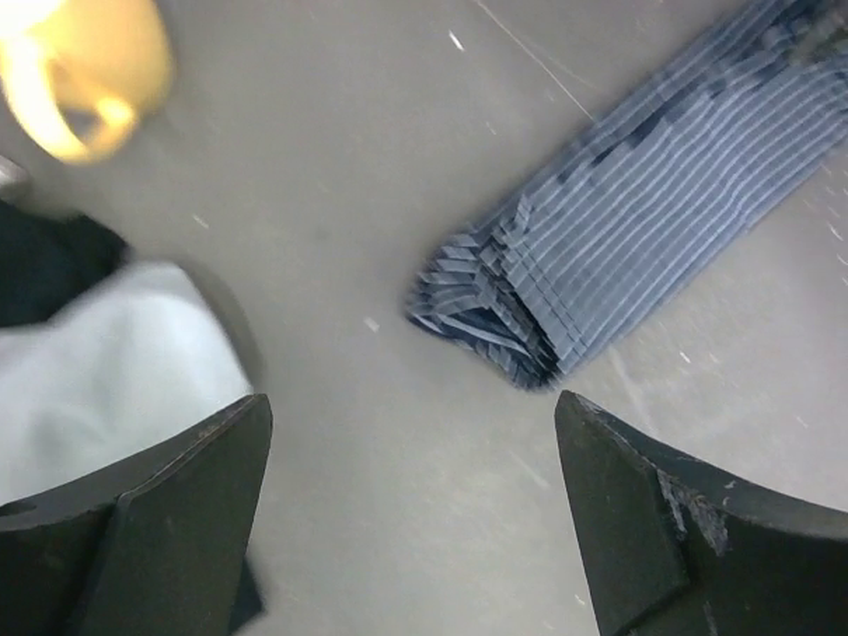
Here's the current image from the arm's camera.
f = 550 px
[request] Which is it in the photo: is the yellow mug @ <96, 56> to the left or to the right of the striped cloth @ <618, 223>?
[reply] left
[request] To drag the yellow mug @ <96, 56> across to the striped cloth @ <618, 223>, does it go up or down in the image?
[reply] down
